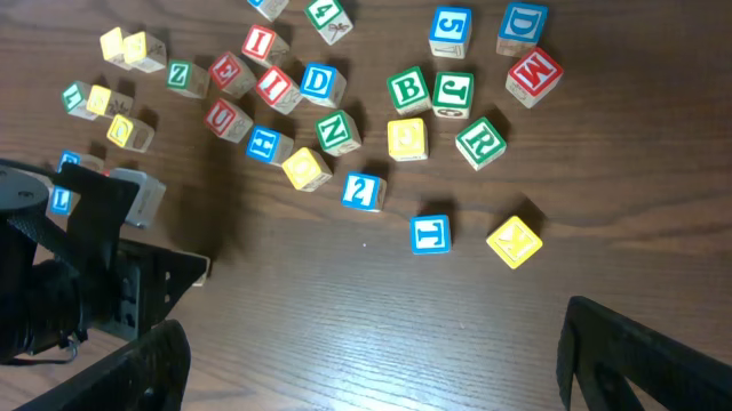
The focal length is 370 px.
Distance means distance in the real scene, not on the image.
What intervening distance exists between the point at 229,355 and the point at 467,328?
244 mm

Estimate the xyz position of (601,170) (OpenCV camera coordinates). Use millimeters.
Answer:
(192, -27, 296)

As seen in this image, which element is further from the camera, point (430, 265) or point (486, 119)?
point (430, 265)

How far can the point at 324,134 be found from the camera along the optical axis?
33.5cm

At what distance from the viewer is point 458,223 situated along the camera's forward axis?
12.83 inches

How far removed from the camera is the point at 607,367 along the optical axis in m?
0.080

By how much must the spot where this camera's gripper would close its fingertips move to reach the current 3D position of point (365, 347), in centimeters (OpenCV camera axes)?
(0.3, 9.9, 24.8)

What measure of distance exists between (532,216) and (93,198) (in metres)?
0.350

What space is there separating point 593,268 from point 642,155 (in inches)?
3.82

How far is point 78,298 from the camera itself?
0.260 metres

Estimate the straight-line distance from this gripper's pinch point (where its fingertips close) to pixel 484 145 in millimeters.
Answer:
237

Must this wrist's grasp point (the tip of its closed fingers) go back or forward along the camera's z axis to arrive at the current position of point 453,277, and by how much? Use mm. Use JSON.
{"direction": "forward", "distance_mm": 229}

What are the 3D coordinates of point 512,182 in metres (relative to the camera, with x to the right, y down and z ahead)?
(0.128, -0.018, 0.315)

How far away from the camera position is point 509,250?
11.18 inches

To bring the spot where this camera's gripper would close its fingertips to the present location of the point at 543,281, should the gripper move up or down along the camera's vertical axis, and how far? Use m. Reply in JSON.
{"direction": "down", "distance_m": 0.029}

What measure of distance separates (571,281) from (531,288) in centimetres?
3.1

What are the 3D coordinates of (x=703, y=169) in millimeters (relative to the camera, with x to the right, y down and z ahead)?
(258, -26, 277)

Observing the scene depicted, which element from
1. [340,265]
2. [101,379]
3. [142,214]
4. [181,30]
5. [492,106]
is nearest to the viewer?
[101,379]

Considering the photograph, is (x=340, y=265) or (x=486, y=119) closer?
(x=486, y=119)

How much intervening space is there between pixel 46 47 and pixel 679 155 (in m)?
0.721

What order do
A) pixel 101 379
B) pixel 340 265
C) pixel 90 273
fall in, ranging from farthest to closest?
1. pixel 340 265
2. pixel 90 273
3. pixel 101 379

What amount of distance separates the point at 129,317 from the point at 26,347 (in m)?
0.059

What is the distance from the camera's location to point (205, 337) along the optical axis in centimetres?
39.4

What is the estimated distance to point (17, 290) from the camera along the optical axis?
0.226 metres

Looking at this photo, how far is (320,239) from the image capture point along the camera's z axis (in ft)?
1.188

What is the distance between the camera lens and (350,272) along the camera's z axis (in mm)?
351
